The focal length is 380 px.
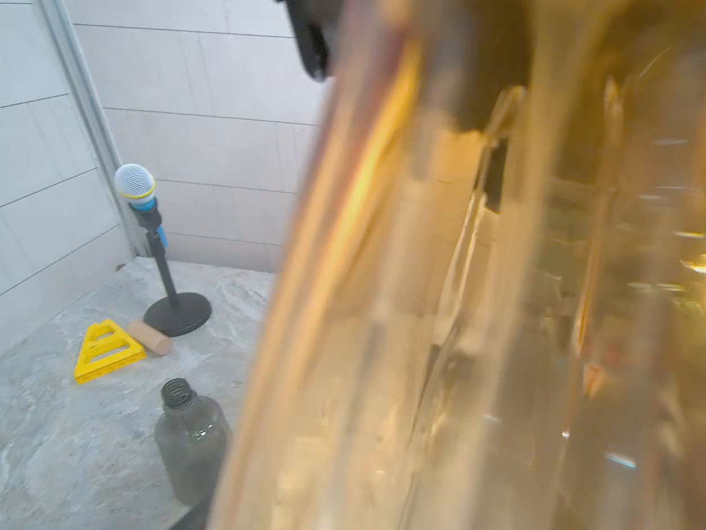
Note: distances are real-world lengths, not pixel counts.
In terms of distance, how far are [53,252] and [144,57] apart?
37.2 centimetres

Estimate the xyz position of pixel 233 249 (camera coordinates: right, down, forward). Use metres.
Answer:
(-0.265, -0.031, 0.915)

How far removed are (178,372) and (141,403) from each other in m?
0.061

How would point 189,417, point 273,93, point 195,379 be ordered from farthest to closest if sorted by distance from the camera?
point 273,93, point 195,379, point 189,417

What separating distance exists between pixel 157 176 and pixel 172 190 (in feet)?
0.124

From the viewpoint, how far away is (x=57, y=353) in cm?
68.3

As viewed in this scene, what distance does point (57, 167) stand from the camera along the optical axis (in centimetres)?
77.2

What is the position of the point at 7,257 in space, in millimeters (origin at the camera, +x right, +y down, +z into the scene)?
(-561, -11, 714)

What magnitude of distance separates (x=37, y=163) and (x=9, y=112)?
0.256 ft

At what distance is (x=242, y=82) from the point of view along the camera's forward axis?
0.729 metres

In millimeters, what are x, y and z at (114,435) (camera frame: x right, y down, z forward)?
(-315, 216, 550)

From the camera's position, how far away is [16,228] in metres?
0.723

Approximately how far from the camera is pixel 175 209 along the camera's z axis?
0.906 metres

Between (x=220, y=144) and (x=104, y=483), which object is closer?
(x=104, y=483)

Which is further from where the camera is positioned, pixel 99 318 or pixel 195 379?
pixel 99 318

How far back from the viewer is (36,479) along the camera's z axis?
507 millimetres

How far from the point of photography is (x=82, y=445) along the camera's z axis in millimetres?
543

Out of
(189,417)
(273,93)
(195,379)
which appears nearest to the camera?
(189,417)

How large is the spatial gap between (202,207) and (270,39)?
1.198ft

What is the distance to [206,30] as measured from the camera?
2.313 ft

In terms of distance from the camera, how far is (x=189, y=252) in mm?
954

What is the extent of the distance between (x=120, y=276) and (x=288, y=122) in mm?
470
